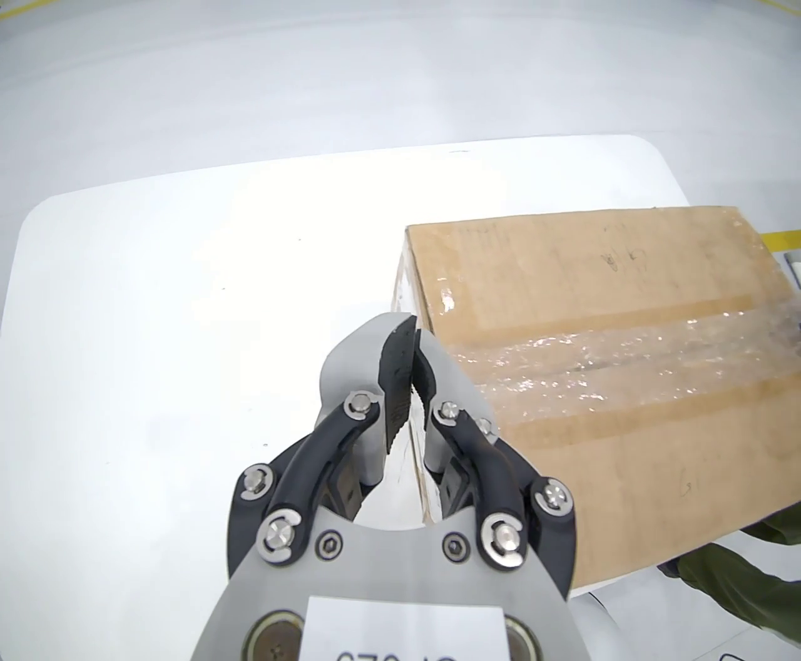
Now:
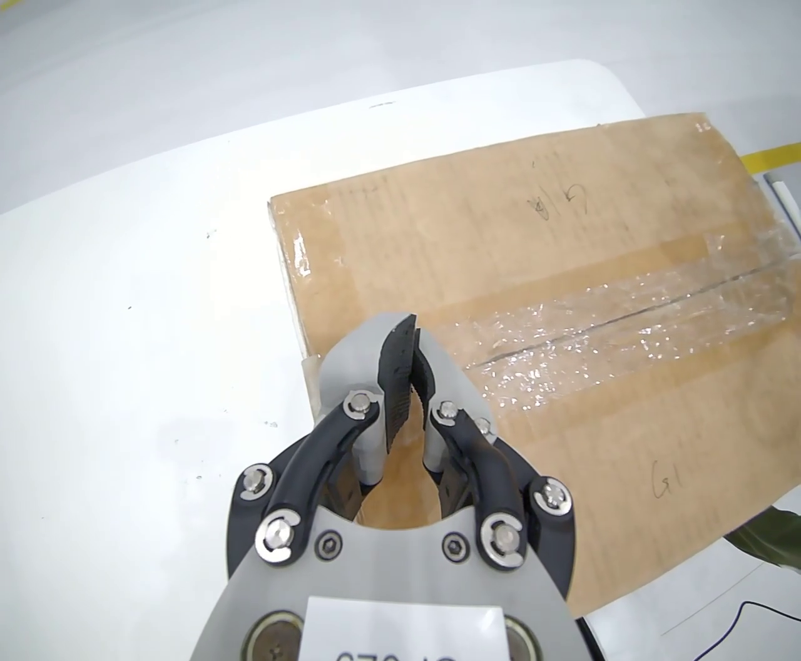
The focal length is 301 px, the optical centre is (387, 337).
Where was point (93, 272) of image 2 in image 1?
[199, 258]
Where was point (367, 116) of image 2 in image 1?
[447, 165]
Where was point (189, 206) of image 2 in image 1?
[290, 217]
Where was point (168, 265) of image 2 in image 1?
[266, 263]
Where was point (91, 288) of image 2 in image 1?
[195, 271]
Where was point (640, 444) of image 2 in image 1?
[677, 452]
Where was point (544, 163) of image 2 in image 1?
[615, 228]
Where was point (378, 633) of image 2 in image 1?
on the gripper
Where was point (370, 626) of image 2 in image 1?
on the gripper
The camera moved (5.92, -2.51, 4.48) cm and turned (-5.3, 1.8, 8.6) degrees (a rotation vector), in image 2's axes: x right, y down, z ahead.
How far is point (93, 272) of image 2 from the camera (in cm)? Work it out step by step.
In image 1: (199, 258)
Lens distortion: too large to triangulate
Depth ≈ 31.1 cm
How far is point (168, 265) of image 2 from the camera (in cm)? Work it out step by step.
In image 1: (266, 263)
Lens distortion: too large to triangulate
Depth ≈ 31.7 cm
